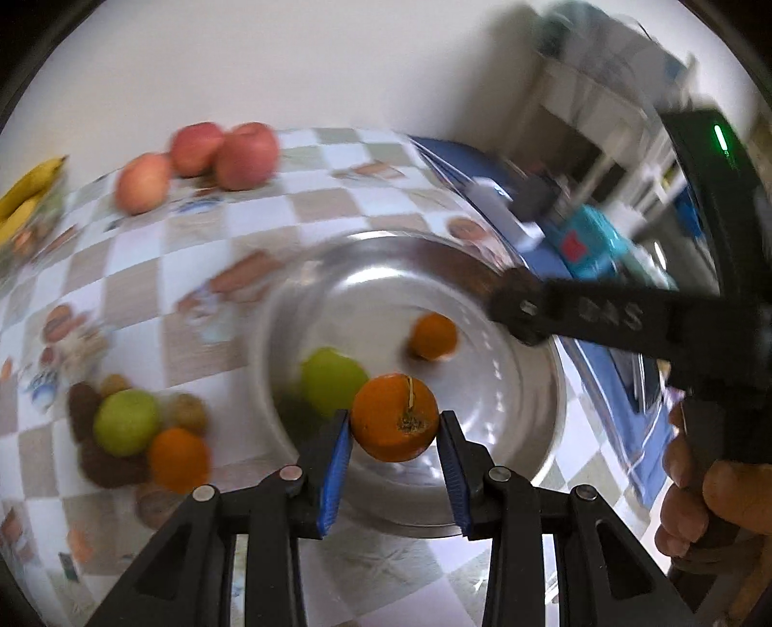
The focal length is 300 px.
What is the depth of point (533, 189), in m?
0.295
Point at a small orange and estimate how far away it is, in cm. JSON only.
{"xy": [433, 335], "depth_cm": 20.6}
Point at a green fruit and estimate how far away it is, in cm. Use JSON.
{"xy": [331, 379], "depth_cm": 16.5}
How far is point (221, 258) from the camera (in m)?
0.215
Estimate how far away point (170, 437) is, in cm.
12.4
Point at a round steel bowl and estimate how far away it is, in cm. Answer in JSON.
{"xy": [531, 425], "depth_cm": 21.2}
